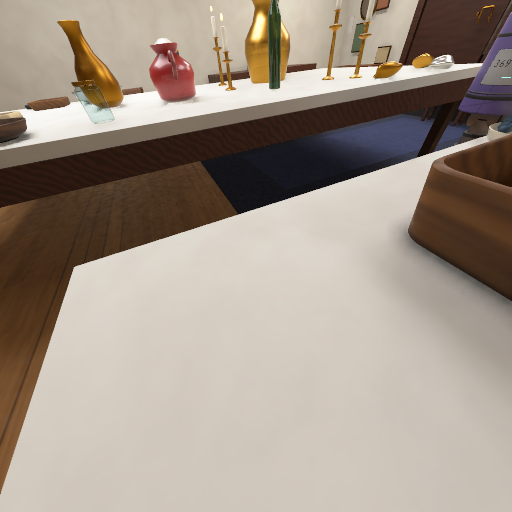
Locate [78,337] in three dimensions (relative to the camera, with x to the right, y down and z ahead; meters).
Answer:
(-0.253, 0.116, 0.269)

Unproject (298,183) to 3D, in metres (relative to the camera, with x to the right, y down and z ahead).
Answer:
(0.467, -0.796, 2.073)

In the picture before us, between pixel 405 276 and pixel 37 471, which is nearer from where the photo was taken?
pixel 37 471

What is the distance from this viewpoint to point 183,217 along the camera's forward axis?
5.908 feet

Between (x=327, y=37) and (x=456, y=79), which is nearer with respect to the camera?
(x=456, y=79)

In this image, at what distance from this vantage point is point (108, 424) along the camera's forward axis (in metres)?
0.199

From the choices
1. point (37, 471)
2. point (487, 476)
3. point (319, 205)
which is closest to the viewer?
point (487, 476)

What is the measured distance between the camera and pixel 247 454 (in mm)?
176

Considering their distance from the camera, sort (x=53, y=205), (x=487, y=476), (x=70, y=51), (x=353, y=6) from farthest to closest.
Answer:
(x=353, y=6) > (x=70, y=51) > (x=53, y=205) > (x=487, y=476)

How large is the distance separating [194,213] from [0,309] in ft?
4.705

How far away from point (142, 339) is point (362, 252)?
376 millimetres

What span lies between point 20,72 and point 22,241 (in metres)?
3.570

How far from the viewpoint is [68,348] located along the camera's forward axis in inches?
10.19

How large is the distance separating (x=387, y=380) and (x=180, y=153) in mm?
1163

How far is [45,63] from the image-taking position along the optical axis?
10.210 ft

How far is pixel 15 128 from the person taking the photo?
0.820 m

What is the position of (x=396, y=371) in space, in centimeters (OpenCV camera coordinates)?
(15.7, 12.9, 21.1)

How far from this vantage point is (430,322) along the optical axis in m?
0.245

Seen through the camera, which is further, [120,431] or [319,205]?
[319,205]

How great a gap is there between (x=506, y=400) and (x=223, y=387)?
0.941 feet

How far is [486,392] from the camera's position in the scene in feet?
0.633

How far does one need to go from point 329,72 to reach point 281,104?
102.2 centimetres

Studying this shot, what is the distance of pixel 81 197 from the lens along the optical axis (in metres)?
2.284
